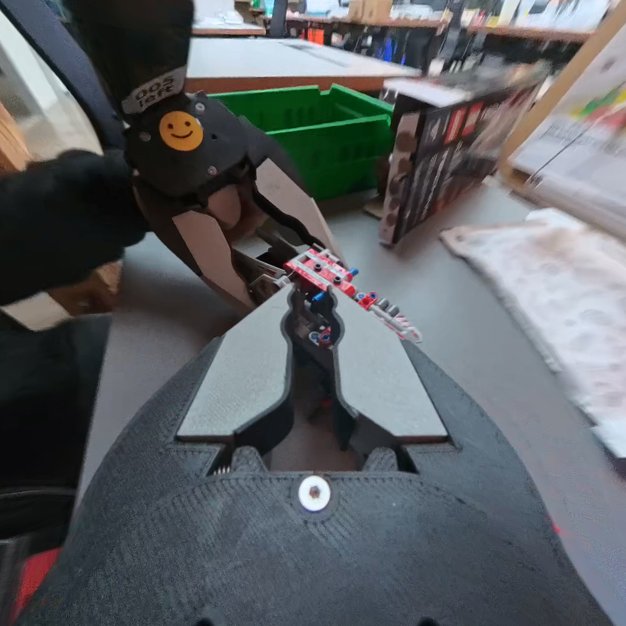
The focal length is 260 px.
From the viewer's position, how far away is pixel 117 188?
8.80 inches

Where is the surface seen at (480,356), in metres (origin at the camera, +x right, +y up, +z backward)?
(0.148, -0.038, -0.232)

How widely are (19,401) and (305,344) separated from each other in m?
0.241

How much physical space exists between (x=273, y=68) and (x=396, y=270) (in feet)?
2.634

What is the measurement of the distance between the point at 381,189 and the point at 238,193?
0.286 meters

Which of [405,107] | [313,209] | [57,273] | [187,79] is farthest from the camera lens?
[187,79]

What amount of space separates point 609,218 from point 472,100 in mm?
179

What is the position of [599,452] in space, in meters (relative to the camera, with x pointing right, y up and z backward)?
(0.198, -0.096, -0.182)

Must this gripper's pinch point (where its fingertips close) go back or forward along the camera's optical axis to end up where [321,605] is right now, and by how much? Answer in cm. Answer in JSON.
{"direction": "back", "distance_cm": 11.5}

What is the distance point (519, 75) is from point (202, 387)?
54.8 centimetres

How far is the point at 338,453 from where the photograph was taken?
0.593 ft

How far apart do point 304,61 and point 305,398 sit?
1.132 m

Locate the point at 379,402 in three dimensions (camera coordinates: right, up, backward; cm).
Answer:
(1.8, -2.5, -7.2)

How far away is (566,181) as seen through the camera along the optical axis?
0.280 meters

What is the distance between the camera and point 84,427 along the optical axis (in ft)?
0.853

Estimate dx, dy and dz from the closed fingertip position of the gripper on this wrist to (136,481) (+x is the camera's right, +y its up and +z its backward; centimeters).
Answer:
(-3.6, -4.9, 9.8)

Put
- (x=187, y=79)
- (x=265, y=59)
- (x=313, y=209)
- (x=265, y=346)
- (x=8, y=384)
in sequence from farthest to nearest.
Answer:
(x=265, y=59) → (x=187, y=79) → (x=8, y=384) → (x=313, y=209) → (x=265, y=346)

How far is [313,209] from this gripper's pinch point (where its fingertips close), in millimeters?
73

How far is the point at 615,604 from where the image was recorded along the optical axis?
13.5 centimetres

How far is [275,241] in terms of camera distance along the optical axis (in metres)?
0.215

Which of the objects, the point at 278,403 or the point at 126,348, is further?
the point at 126,348

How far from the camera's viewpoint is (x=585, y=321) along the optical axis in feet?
0.772

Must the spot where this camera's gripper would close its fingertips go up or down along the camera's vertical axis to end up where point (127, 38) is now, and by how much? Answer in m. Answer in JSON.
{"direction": "up", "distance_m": 0.093}

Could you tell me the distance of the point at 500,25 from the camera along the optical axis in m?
1.540

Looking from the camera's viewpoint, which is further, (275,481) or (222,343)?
(222,343)

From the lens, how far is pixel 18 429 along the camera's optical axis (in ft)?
0.682

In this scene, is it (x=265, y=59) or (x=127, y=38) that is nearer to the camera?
(x=127, y=38)
